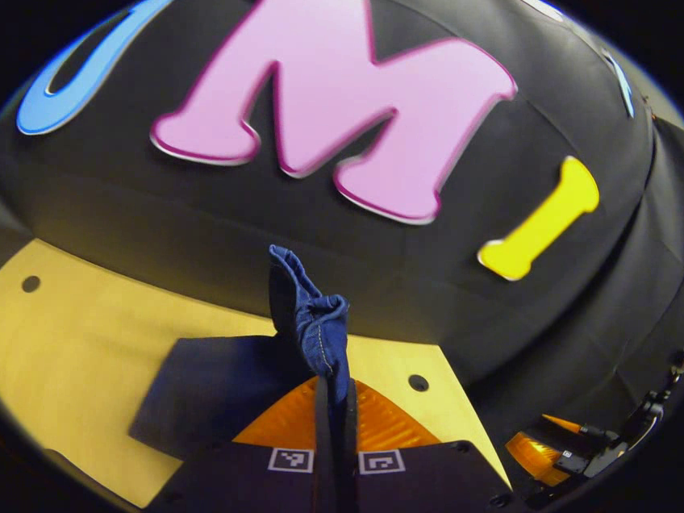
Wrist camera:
(1) Does the spot at 264,221 appear deeper in the image than the spot at 485,278? Return a boolean.
Solution: false
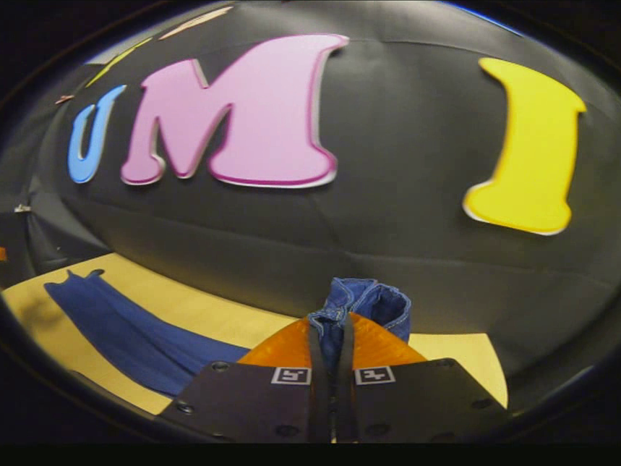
(2) Does the spot at 262,109 appear deeper in the image than the spot at 366,372? Return a boolean.
Solution: true
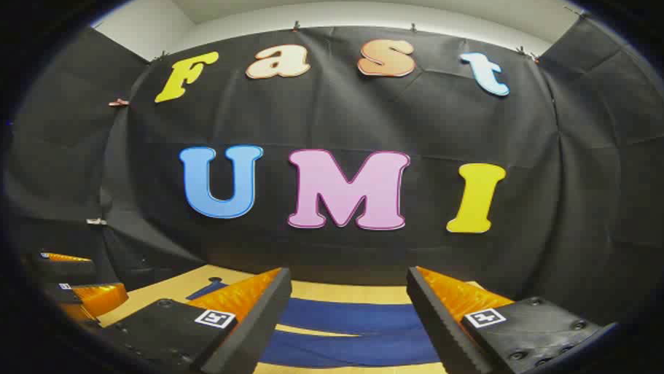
(3) Does the spot at 315,307 appear deeper in the image than the spot at 173,245? Return a boolean.
Solution: false
